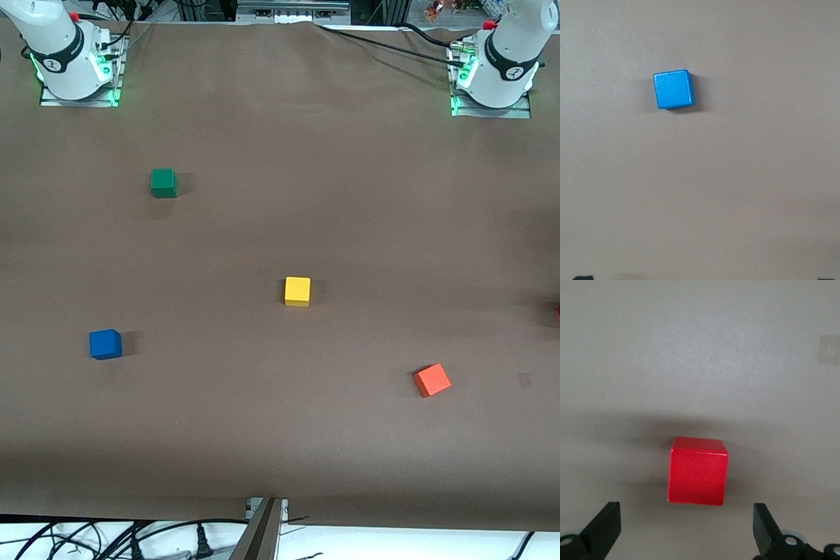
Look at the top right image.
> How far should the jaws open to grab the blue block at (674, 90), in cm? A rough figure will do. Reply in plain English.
A grasp on the blue block at (674, 90) requires a jaw opening of about 6 centimeters.
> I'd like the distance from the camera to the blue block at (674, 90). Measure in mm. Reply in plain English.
Looking through the camera, the blue block at (674, 90) is about 531 millimeters away.
